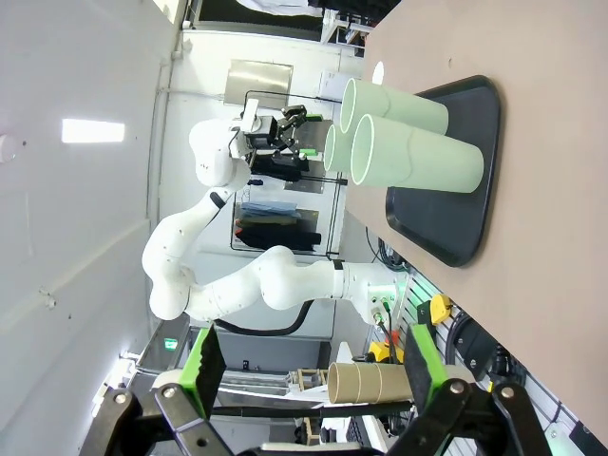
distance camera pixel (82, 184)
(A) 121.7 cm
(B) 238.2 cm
(B) 238.2 cm
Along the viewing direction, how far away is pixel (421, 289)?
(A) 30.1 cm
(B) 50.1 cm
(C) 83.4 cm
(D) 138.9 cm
(C) 83.4 cm
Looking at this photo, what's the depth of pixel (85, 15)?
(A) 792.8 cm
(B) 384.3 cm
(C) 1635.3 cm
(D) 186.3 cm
(D) 186.3 cm
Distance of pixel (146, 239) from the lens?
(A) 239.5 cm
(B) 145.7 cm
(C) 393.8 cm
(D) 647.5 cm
(C) 393.8 cm
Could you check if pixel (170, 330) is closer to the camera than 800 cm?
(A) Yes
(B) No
(A) Yes
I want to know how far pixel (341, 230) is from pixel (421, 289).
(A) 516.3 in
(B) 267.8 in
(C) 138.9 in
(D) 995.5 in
(C) 138.9 in
